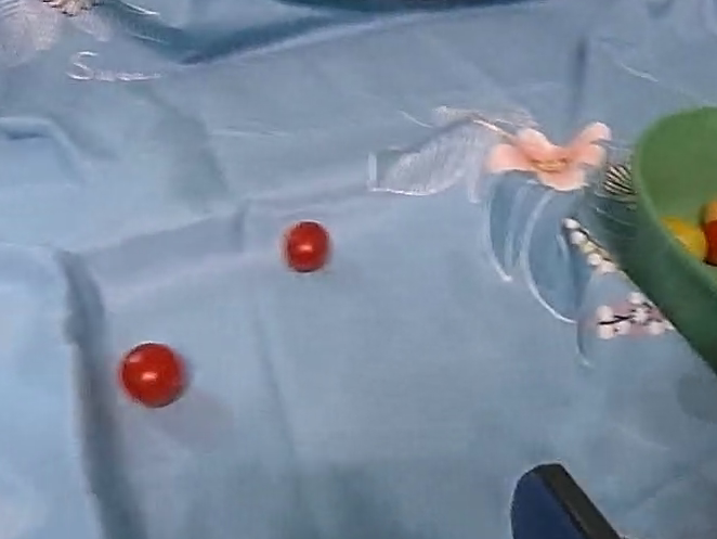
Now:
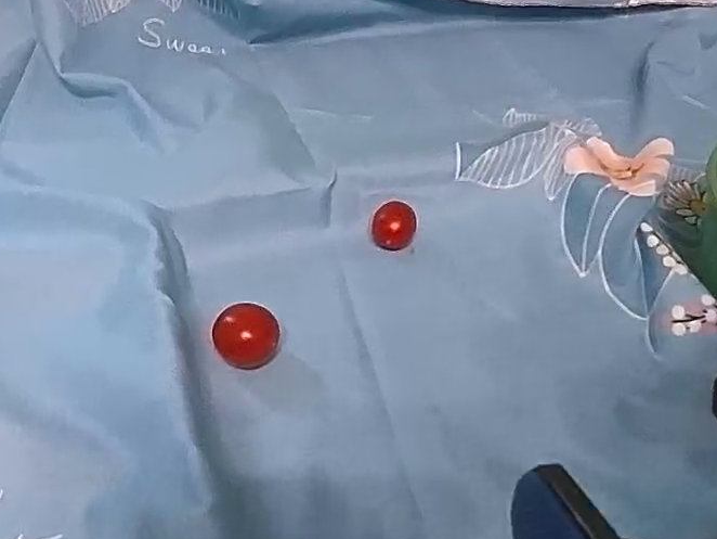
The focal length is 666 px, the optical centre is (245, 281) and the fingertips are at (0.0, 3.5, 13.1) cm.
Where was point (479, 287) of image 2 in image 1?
[396, 302]
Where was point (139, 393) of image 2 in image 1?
[47, 441]
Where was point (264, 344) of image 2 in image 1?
[168, 382]
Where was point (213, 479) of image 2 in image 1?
[112, 524]
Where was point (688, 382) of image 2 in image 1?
[617, 388]
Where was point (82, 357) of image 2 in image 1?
[0, 407]
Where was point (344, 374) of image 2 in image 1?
[253, 405]
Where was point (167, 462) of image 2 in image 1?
[71, 507]
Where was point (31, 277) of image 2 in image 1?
out of view
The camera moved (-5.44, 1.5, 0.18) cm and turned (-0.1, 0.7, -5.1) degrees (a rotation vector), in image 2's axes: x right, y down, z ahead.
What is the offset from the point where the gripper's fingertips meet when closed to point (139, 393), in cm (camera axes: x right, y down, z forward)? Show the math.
In image 1: (47, 441)
Lens distortion: too large to triangulate
Estimated depth: about 29.0 cm
Right of the camera = (x - centre x) * depth / focal length = (139 - 245) * 29.0 / 666 = -4.6 cm
Down from the camera = (y - centre y) * depth / focal length = (393 - 281) * 29.0 / 666 = 4.9 cm
From the fingertips = (right, down, depth) - fingertips = (-4.6, 4.9, 29.0) - (0.0, 3.5, 13.1) = (-4.6, 1.4, 15.9) cm
If I closed now, would that point be between the fingertips? no
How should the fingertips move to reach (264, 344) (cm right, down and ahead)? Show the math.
In image 1: (168, 382)
Lens distortion: small
Without the rotation = (168, 382) rotated by (0.1, -0.7, 5.1) degrees = (151, 373)
Disparity in x = 151 - 264 = -113 px
Pixels from centre = 151 - 245 = -94 px
Depth = (focal length * move right - pixels from centre * move ahead) / disparity = (666 * (-5.44) - (-94) * 0.18) / (-113) = (-3623.04 - (-16.92)) / (-113) = -3606.12 / (-113) = 31.9 cm
Right of the camera = (x - centre x) * depth / focal length = (264 - 245) * 31.9 / 666 = 0.9 cm
Down from the camera = (y - centre y) * depth / focal length = (344 - 281) * 31.9 / 666 = 3.0 cm
From the fingertips = (right, down, depth) - fingertips = (0.9, 3.0, 31.9) - (0.0, 3.5, 13.1) = (0.9, -0.5, 18.8) cm
If I closed now, would that point be between the fingertips? no
